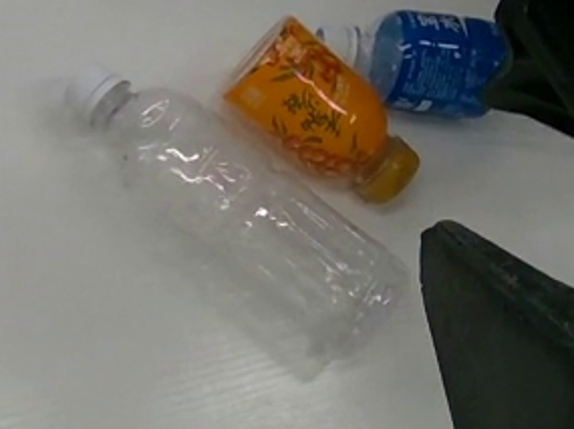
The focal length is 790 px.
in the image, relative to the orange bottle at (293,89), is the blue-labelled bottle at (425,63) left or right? Right
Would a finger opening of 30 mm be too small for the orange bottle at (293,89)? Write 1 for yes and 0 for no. 1
